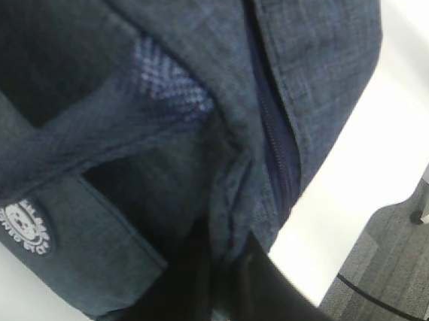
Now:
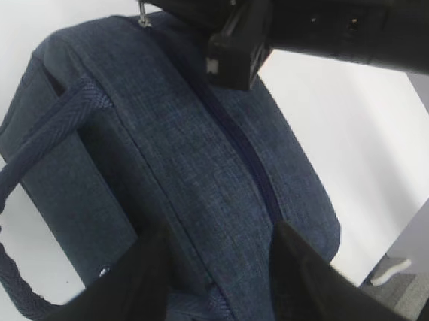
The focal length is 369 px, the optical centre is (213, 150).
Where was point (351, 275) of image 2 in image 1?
[406, 167]
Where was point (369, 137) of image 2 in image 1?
[389, 2]
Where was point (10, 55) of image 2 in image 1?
out of view
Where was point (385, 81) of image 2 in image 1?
out of view
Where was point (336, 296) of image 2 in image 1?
on the gripper
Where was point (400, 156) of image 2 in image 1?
out of view
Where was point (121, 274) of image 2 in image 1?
on the gripper
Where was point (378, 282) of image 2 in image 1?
out of view
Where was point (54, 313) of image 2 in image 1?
on the gripper
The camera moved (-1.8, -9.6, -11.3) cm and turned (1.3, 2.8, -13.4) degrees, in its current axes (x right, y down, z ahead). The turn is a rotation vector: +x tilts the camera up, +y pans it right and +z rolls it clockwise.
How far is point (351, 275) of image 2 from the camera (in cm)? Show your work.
In image 1: (406, 167)
Lens distortion: small
With the camera's turn undone = (406, 167) rotated by (-1.3, -2.8, 13.4) degrees = (374, 216)
Disparity in y = 216 - 275 = -59 px
Pixels from centre = 216 - 150 = 66 px
Depth = (focal length * move down - pixels from centre * move ahead) / disparity = (369 * (-9.6) - 66 * (-11.3)) / (-59) = (-3542.4 - (-745.8)) / (-59) = -2796.6 / (-59) = 47.4 cm
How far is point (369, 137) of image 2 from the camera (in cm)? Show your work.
In image 1: (389, 2)
Lens distortion: small
With the camera's turn undone = (389, 2) rotated by (-1.3, -2.8, 13.4) degrees = (394, 56)
Disparity in y = 56 - 137 = -81 px
Pixels from centre = 56 - 150 = -94 px
Depth = (focal length * move down - pixels from centre * move ahead) / disparity = (369 * (-9.6) - (-94) * (-11.3)) / (-81) = (-3542.4 - 1062.2) / (-81) = -4604.6 / (-81) = 56.8 cm
